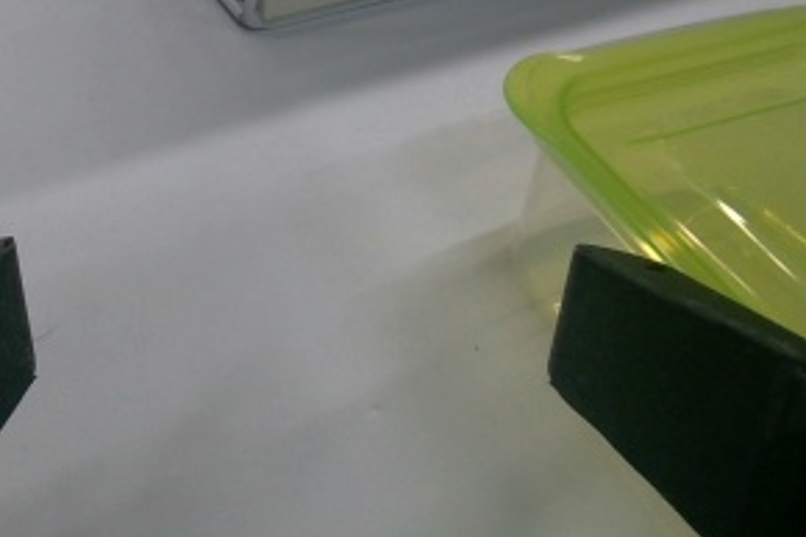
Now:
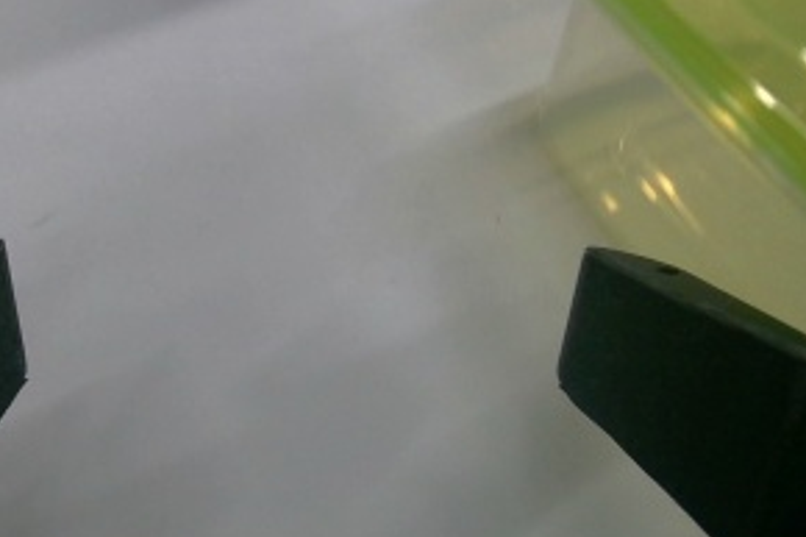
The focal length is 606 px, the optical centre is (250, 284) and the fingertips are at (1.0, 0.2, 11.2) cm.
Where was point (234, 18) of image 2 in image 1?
[235, 146]
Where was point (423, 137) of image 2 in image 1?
[407, 264]
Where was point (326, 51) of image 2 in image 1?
[318, 179]
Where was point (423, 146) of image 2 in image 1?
[407, 272]
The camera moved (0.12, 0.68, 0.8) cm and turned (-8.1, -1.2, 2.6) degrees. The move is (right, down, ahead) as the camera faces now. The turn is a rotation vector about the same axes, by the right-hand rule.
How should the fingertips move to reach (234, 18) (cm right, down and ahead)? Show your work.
In image 1: (235, 146)
Lens distortion: small
With the camera's turn undone = (235, 146) rotated by (8.1, 1.2, -2.6) degrees = (239, 53)
Disparity in y = 53 - 18 = 35 px
Pixels from centre = 53 - 284 = -231 px
Depth = (focal length * move down - pixels from centre * move ahead) / disparity = (606 * 0.68 - (-231) * 0.8) / 35 = (412.08 - (-184.8)) / 35 = 596.88 / 35 = 17.1 cm
Right of the camera = (x - centre x) * depth / focal length = (234 - 250) * 17.1 / 606 = -0.5 cm
Down from the camera = (y - centre y) * depth / focal length = (18 - 284) * 17.1 / 606 = -7.5 cm
Offset = (right, down, depth) - fingertips = (-0.5, -7.5, 17.1) - (1.0, 0.2, 11.2) = (-1.5, -7.7, 5.9) cm
Is that point where the fingertips would close? no
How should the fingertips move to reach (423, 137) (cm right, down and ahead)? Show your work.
In image 1: (407, 264)
Lens distortion: small
With the camera's turn undone = (407, 264) rotated by (8.1, 1.2, -2.6) degrees = (420, 169)
Disparity in y = 169 - 137 = 32 px
Pixels from centre = 169 - 284 = -115 px
Depth = (focal length * move down - pixels from centre * move ahead) / disparity = (606 * 0.68 - (-115) * 0.8) / 32 = (412.08 - (-92)) / 32 = 504.08 / 32 = 15.8 cm
Right of the camera = (x - centre x) * depth / focal length = (423 - 250) * 15.8 / 606 = 4.5 cm
Down from the camera = (y - centre y) * depth / focal length = (137 - 284) * 15.8 / 606 = -3.8 cm
Offset = (right, down, depth) - fingertips = (4.5, -3.8, 15.8) - (1.0, 0.2, 11.2) = (3.5, -4.0, 4.6) cm
Is that point where the fingertips would close? no
